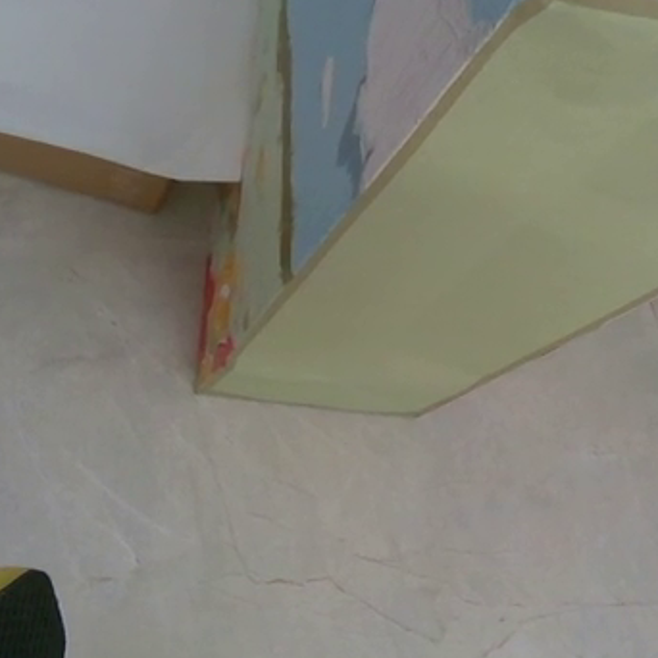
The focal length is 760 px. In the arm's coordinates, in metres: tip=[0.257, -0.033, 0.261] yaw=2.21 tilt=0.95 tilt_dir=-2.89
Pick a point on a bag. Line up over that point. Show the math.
Bag: pixel (576, 174)
Where the gripper would land: (121, 629)
Gap right in the image: about 0.053 m
Gap up in the image: about 0.091 m
Image right, in the arm's axes = (cos(yaw), sin(yaw)) = (cos(2.21), sin(2.21)) = (-0.597, 0.803)
Image up, in the arm's axes = (-sin(yaw), cos(yaw)) = (-0.803, -0.597)
Move = gap right * image right + gap up * image up = 0.053 * (-0.597, 0.803) + 0.091 * (-0.803, -0.597) = (-0.105, -0.012) m
Goal = tip + move = (0.257, -0.033) + (-0.105, -0.012) = (0.152, -0.045) m
Length of the move = sqrt((-0.105)^2 + (-0.012)^2) = 0.106 m
Lined up before moving (within 0.02 m)? 0.106 >= 0.02, so no
